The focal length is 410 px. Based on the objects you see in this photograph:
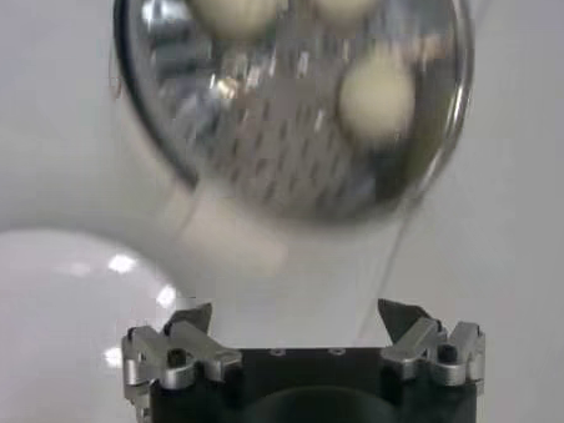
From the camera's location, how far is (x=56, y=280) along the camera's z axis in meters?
0.397

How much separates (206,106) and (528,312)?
2.034ft

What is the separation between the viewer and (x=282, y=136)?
36.2 cm

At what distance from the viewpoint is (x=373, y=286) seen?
1.946 ft

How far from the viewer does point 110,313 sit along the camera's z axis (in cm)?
42.2

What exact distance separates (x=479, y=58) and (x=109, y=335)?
636mm

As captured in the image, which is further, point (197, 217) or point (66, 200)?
point (66, 200)

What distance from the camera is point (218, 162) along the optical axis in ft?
1.094

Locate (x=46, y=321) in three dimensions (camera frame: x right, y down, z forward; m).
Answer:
(-0.231, 0.107, 0.397)

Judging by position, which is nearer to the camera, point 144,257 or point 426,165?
point 426,165

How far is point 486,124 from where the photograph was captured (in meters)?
0.619

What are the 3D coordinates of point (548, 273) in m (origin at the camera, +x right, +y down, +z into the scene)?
(0.445, 0.104, 0.684)

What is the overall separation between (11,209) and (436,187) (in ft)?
1.720

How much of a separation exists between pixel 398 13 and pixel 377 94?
97mm

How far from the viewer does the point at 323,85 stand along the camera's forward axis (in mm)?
379

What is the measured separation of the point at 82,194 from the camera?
41.6cm

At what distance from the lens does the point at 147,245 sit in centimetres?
44.7

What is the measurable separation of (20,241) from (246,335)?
26.6cm

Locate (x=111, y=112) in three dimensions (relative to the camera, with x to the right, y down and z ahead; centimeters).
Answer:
(-17.8, -10.3, 42.8)

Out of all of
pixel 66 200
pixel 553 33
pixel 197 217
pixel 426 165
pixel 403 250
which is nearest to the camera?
pixel 197 217

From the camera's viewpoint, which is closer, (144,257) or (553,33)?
(144,257)

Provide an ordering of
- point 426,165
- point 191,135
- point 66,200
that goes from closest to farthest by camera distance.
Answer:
1. point 191,135
2. point 426,165
3. point 66,200

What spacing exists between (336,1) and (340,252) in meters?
0.317
